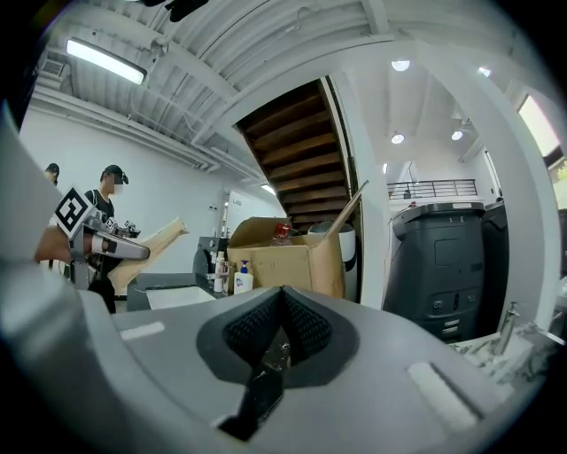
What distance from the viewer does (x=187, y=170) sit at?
7.190 ft

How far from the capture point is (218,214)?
2750mm

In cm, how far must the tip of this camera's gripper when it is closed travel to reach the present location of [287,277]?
39.8

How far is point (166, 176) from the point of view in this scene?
1877 mm

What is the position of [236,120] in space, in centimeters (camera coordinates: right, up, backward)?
(-62.3, 133.2, -142.8)

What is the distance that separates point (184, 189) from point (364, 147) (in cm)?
281.0

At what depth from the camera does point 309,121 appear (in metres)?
1.388

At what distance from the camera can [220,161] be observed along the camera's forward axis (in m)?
2.338

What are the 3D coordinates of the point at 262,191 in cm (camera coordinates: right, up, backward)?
(-64.5, 95.5, -390.0)

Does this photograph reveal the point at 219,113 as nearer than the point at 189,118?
Yes

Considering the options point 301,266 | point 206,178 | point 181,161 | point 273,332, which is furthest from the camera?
point 206,178

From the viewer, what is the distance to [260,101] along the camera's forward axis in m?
1.186

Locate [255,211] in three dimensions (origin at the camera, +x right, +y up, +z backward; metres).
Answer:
(-0.788, 0.320, -3.613)

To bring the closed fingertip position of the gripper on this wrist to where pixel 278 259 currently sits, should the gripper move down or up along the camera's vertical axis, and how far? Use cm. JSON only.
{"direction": "down", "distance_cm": 8.4}

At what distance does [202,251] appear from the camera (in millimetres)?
1248

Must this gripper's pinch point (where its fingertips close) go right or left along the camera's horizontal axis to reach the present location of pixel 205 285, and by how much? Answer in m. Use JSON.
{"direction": "left", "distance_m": 0.468}

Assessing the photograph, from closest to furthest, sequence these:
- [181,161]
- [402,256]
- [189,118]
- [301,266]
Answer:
[301,266] → [402,256] → [189,118] → [181,161]

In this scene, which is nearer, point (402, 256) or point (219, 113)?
point (402, 256)

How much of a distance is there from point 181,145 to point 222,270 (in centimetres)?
231.8

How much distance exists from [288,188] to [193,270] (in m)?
1.836

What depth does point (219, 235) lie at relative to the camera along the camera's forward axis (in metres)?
2.722

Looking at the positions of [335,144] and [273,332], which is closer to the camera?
[273,332]

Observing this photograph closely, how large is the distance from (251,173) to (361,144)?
256.4 cm

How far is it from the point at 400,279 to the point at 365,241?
36.5cm

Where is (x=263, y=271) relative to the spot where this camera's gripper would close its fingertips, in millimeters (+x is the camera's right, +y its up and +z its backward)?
(-80, -151, -433)

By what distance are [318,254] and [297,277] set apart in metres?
0.114

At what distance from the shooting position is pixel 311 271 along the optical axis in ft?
1.413
